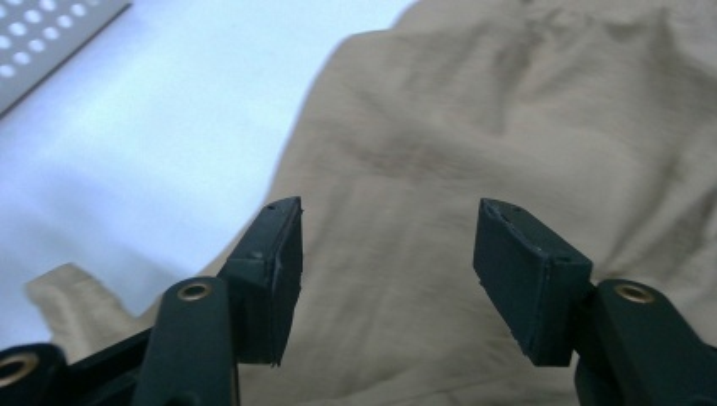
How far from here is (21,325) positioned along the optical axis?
0.220 metres

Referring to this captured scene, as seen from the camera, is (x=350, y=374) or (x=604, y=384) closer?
(x=604, y=384)

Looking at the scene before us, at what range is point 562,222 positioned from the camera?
0.575 feet

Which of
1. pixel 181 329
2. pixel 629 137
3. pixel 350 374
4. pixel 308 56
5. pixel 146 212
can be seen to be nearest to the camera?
pixel 181 329

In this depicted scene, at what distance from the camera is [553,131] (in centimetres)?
19.7

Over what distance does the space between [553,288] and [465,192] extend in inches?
4.91

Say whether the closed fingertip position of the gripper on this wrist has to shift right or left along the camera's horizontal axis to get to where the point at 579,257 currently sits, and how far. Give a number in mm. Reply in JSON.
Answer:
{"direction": "right", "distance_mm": 33}

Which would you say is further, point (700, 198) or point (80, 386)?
point (700, 198)

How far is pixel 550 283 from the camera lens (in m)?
0.069

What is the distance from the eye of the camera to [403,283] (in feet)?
0.585

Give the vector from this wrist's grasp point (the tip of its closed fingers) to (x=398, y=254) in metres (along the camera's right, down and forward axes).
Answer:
(0.011, 0.019, 0.071)

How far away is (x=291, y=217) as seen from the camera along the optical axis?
3.57 inches

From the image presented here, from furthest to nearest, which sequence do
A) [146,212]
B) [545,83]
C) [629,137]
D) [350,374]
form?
[146,212] > [545,83] > [629,137] > [350,374]

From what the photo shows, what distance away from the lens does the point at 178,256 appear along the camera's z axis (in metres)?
0.224

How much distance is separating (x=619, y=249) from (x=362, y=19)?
0.778 feet

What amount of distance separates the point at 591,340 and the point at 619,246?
12.8 centimetres

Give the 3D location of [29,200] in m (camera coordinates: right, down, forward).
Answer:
(-0.234, -0.001, 0.260)

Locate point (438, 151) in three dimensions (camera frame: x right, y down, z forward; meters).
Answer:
(0.044, -0.027, 0.199)

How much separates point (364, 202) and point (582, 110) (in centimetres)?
12.9

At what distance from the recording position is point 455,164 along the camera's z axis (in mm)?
195

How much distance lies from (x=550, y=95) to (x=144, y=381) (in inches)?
8.89

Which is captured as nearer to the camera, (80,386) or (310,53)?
(80,386)

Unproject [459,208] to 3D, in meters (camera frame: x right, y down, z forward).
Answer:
(0.052, 0.003, 0.187)

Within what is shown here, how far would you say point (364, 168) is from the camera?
0.205m

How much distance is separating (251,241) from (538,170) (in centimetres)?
15.9

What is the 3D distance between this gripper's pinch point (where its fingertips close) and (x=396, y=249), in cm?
7.4

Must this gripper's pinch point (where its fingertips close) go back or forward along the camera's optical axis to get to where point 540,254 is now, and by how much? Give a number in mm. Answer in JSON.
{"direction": "back", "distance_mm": 42}
